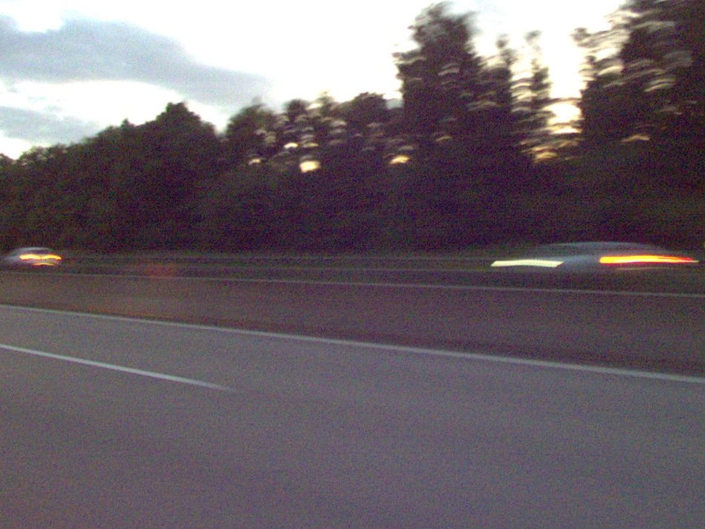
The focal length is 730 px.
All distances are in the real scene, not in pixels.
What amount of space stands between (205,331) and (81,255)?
59.6 metres

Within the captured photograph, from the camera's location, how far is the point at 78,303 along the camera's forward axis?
60.8ft

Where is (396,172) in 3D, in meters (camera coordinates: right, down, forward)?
(2.70, -5.46, 44.55)

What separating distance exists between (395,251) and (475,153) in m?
7.36

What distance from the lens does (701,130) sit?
114 ft

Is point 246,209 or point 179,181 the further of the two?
point 179,181

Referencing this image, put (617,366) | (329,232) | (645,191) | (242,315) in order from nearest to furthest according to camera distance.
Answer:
(617,366), (242,315), (645,191), (329,232)

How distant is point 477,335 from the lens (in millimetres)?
10540

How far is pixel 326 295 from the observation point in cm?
1269

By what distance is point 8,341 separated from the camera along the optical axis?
1258 centimetres

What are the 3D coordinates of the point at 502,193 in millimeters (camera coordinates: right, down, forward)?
(8942, -4126, 43418)

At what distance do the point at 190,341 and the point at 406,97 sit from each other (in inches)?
1486

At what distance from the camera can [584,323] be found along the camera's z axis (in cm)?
951

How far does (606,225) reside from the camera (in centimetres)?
3460

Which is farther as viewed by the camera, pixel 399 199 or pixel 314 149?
pixel 314 149

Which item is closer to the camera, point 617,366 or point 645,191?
point 617,366

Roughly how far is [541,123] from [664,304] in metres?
37.4

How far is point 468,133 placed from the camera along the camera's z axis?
137 ft

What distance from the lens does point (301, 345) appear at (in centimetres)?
1127

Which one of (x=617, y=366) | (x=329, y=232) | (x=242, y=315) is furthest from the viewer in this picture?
(x=329, y=232)

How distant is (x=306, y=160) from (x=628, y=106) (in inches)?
1118

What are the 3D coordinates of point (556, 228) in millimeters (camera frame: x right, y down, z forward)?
(10569, -1810, 37762)

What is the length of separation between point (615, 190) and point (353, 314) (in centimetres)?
2619
